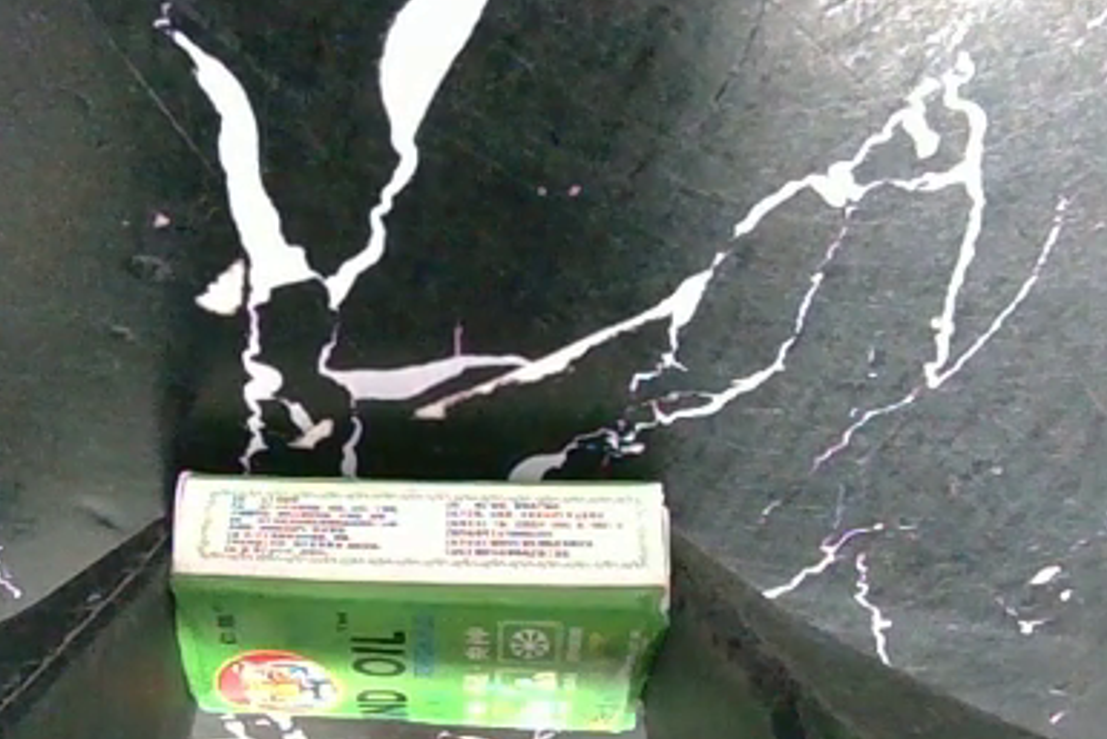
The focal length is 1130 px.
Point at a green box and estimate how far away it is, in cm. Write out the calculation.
Position in the image: (467, 605)
Endpoints: (175, 598), (664, 608)
Apparent span = √((664 − 175)² + (608 − 598)²) = 489 px
Actual span ≈ 5.3 cm
Depth = focal length × actual span ÷ apparent span = 1130 × 5.3 ÷ 489 = 12.2 cm
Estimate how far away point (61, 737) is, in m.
0.088
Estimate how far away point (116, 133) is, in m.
0.104
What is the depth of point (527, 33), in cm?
9.7
